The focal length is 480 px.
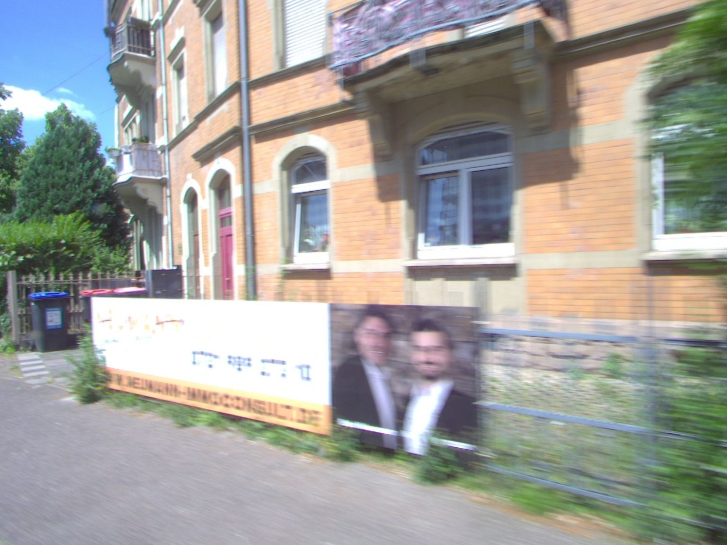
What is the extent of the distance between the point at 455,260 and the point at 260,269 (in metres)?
4.16

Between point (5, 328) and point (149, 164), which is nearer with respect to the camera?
point (5, 328)

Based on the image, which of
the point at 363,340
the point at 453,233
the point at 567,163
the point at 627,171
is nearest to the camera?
the point at 363,340

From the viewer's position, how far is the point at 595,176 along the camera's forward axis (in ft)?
18.9

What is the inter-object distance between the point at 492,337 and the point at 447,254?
4391 millimetres

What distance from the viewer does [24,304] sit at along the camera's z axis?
11.5m

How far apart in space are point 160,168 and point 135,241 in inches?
252

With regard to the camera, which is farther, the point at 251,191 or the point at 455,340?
the point at 251,191

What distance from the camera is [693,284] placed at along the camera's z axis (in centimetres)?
515

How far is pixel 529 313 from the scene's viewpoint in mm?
6284

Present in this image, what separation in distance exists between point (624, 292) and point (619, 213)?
923mm

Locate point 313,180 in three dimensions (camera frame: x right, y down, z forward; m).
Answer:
(-0.94, -1.68, 9.18)

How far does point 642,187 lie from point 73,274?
1221 centimetres

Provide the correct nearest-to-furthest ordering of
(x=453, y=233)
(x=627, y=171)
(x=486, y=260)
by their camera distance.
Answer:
(x=627, y=171)
(x=486, y=260)
(x=453, y=233)

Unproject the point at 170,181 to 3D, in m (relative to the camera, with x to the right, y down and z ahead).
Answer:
(-5.47, -2.50, 14.03)

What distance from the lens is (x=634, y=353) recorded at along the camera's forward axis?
17.7 feet

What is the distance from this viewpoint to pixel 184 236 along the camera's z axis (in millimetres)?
13166

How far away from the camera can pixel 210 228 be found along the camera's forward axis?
437 inches

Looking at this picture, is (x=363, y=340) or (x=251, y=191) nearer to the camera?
(x=363, y=340)

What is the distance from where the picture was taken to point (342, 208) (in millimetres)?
8139

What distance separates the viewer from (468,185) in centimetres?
702

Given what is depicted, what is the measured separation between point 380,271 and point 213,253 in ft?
16.3

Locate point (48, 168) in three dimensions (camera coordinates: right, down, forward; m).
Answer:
(-9.78, -3.12, 15.61)
